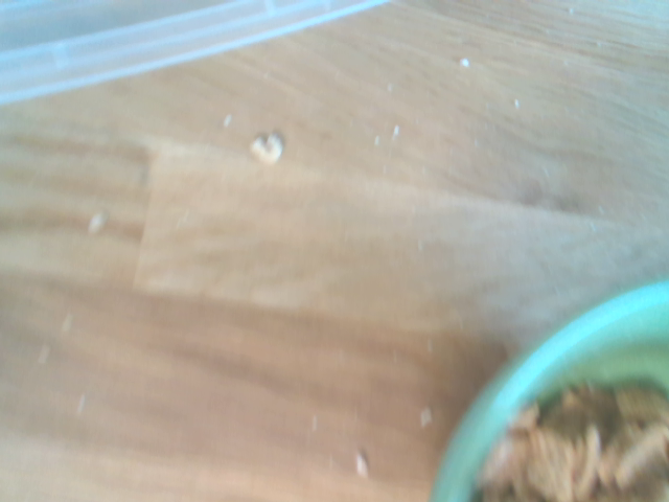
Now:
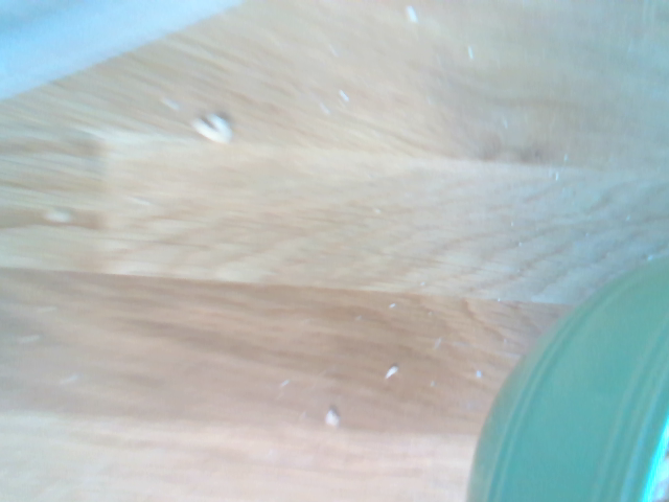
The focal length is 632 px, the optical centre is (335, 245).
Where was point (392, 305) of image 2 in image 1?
[430, 345]
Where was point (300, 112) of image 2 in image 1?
[351, 142]
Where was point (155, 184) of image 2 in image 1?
[199, 199]
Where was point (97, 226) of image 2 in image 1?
[137, 237]
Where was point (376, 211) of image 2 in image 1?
[420, 247]
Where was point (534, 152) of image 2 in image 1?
[572, 203]
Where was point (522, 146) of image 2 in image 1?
[561, 196]
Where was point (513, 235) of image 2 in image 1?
[551, 282]
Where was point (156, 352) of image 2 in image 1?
[183, 377]
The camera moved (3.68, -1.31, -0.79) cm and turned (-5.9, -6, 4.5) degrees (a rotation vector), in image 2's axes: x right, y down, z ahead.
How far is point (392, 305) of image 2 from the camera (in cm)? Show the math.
Same point in image 1: (430, 345)
Lens distortion: small
Corrected for the turn = (430, 345) rotated by (5.9, 6, -4.5) degrees = (503, 270)
Disparity in x = 503 - 392 = 111 px
Pixels from centre = 503 - 335 = 168 px
Depth = (focal length × move right - pixels from centre × move ahead) / disparity = (632 × 3.68 - 168 × (-0.79)) / 111 = (2325.76 - (-132.72)) / 111 = 2458.48 / 111 = 22.1 cm
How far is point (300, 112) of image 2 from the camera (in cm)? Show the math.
Same point in image 1: (351, 142)
Lens distortion: small
Corrected for the turn = (351, 142) rotated by (5.9, 6, -4.5) degrees = (408, 69)
Disparity in x = 408 - 300 = 108 px
Pixels from centre = 408 - 335 = 73 px
Depth = (focal length × move right - pixels from centre × move ahead) / disparity = (632 × 3.68 - 73 × (-0.79)) / 108 = (2325.76 - (-57.67)) / 108 = 2383.43 / 108 = 22.1 cm
